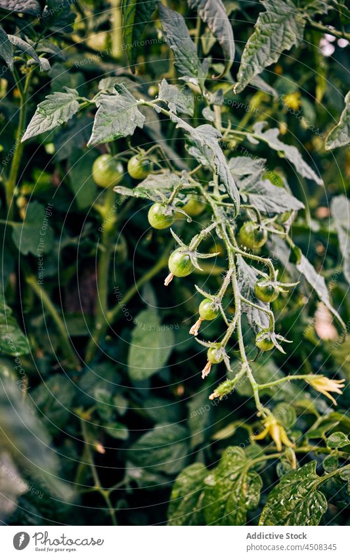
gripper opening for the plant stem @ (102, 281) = 9 mm.
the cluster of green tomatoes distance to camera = 409 mm.
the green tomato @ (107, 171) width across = 23 mm.
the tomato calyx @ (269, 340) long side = 20 mm.
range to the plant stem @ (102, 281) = 605 mm.
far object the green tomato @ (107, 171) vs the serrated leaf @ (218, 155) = The green tomato.
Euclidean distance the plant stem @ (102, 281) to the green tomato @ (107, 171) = 100 mm.
